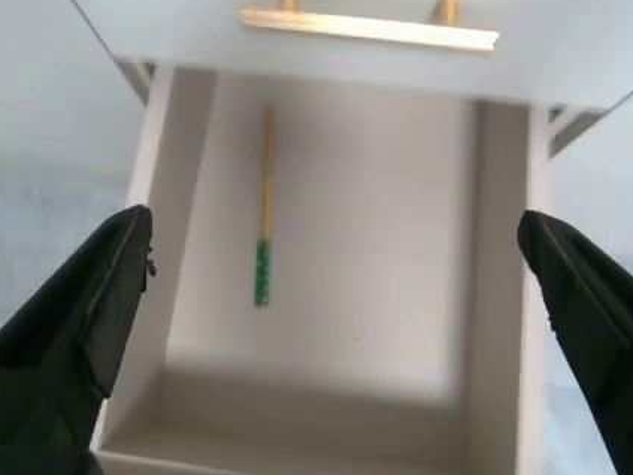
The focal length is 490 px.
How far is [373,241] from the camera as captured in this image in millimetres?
516

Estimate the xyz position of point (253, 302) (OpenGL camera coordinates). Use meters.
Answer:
(-0.067, -0.068, -0.513)

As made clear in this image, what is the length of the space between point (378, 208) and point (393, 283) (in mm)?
80

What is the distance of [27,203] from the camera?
3.039 ft

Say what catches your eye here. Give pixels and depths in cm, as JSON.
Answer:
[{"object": "chopsticks", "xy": [264, 205], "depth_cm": 53.0}]

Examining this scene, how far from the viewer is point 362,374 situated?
49.6 cm

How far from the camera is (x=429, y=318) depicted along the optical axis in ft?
1.647

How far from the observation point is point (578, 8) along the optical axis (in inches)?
9.89

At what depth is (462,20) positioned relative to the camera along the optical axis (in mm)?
269

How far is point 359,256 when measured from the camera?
1.688 ft

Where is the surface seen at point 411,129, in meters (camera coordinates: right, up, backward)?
(0.102, 0.118, -0.533)

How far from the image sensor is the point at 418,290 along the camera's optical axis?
506 millimetres

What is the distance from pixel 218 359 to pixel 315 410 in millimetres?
112

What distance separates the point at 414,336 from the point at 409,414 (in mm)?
76

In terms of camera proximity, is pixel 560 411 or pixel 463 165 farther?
pixel 560 411

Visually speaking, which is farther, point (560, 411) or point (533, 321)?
point (560, 411)

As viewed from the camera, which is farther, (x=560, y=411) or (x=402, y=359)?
(x=560, y=411)

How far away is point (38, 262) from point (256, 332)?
2.037ft
